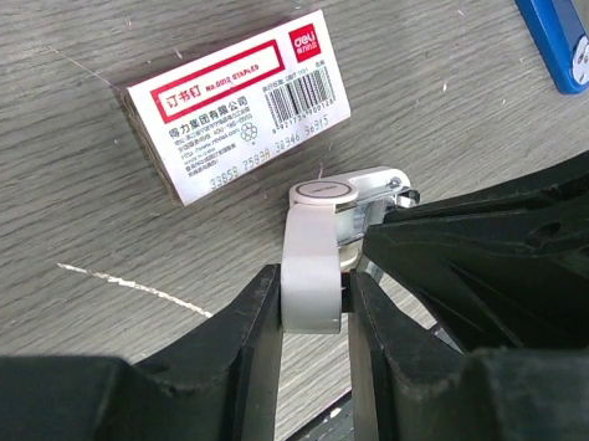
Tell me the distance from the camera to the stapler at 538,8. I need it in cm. 23.3 cm
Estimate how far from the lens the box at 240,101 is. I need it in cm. 15.0 cm
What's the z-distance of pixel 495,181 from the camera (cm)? 26.6 cm
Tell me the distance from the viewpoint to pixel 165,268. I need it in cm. 17.0 cm
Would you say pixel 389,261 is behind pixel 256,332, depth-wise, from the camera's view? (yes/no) yes
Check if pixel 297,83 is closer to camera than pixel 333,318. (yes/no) no
